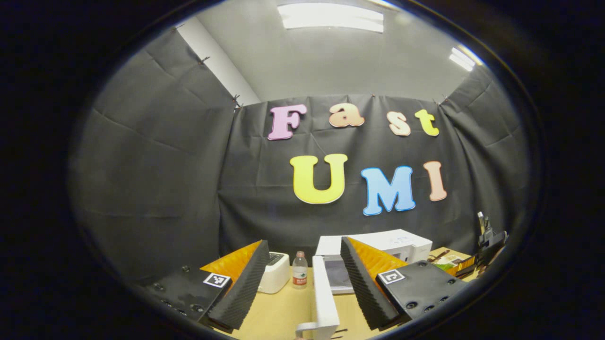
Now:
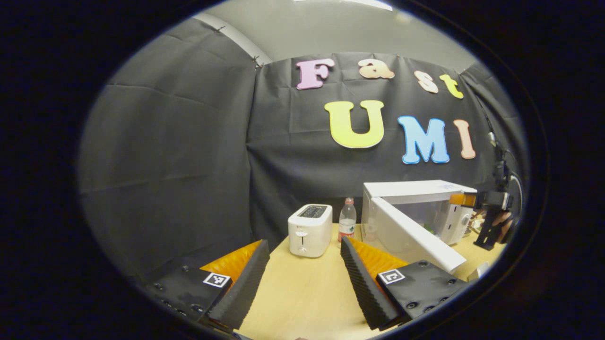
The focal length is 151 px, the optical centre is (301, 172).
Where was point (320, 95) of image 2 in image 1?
[288, 147]
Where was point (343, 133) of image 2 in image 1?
[305, 189]
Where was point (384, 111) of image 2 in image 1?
[348, 164]
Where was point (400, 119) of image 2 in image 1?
[363, 172]
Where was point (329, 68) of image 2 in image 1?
[300, 115]
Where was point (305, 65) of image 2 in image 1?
[279, 111]
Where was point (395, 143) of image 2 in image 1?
[357, 196]
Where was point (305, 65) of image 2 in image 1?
[279, 112]
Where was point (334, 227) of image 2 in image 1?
[290, 270]
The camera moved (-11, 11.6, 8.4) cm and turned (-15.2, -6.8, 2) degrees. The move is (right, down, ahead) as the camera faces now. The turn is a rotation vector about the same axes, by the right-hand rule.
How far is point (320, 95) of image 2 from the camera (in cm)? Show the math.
Same point in image 1: (288, 147)
Lens distortion: too large to triangulate
Depth by eye ~ 87.4 cm
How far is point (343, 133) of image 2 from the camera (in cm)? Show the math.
Same point in image 1: (305, 189)
Lens distortion: too large to triangulate
Depth by eye ~ 80.9 cm
